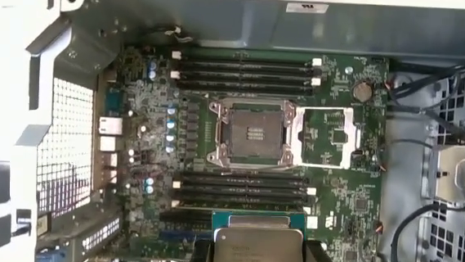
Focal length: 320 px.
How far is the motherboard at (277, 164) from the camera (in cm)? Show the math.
Real span ≈ 28.1 cm
Edges: (123, 164), (380, 164)
Span in the image = 380 - 123 = 257 px
Depth = focal length · real span / span in the image = 320 · 28.1 / 257 = 35.0 cm
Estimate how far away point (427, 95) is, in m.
0.371
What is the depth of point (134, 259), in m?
0.290
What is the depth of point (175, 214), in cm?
35.7
